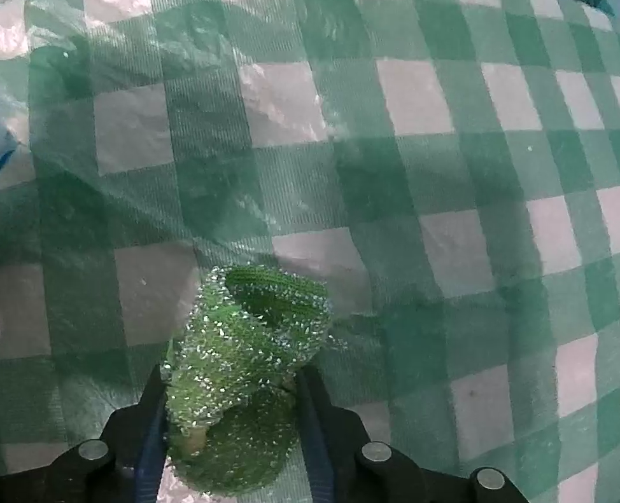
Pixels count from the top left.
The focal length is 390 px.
- How far does point (142, 263) lie from the point of view of this shot in millimetres?
- 130 millimeters, roughly.
- How far does the cloth at (442, 154) lie from the point of view of this shot in millimetres?
- 158 millimeters, roughly.
- How far does the sparkly green scrubber at (244, 369) lie from the point of view of this shot in millimetres?
- 87 millimeters, roughly.
- How far does point (225, 18) lie from the point of view of this shot in millimetres?
- 140 millimeters, roughly.
- How far does point (465, 25) lie from the point of view of this shot in millimetres?
- 163 millimeters, roughly.
- How far does point (154, 359) lie from the point of view of this shot in millimetres?
- 125 millimeters, roughly.
- Please report the distance between the lens and point (382, 377). Measure in millimetres.
- It's roughly 138 millimeters from the lens.
